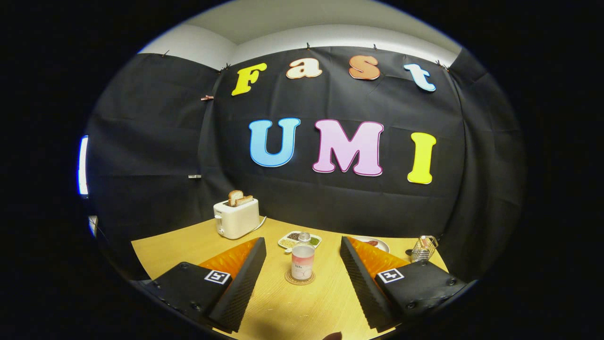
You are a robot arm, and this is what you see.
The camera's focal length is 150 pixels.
**Question:** Next: the toaster at (235,217) or the juice bottle at (302,261), which is closer to the camera?
**Answer:** Pretty sure it's the juice bottle.

**Question:** Next: the round coaster at (299,280) or the spot at (434,131), which is closer to the camera?
**Answer:** Pretty sure it's the round coaster at (299,280).

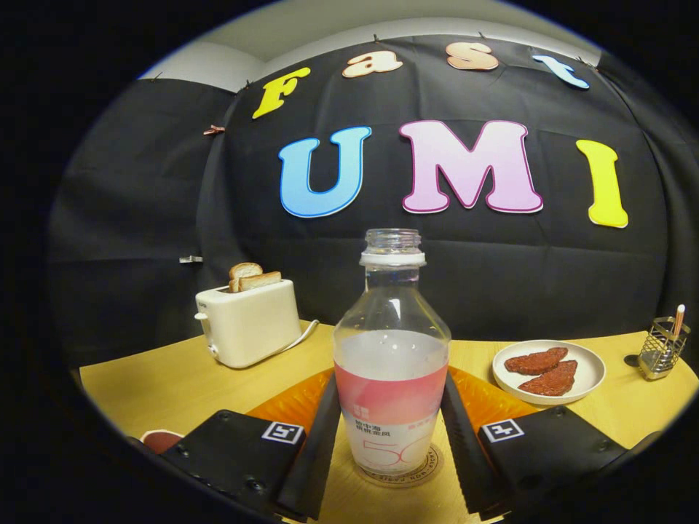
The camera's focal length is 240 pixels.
**Question:** Next: the spot at (539,349) or the orange ribbed mat at (293,400), which is closer to the camera?
**Answer:** Pretty sure it's the orange ribbed mat at (293,400).

**Question:** Next: the spot at (415,443) or the cream toaster at (250,320), which is closer to the camera?
**Answer:** Pretty sure it's the spot at (415,443).

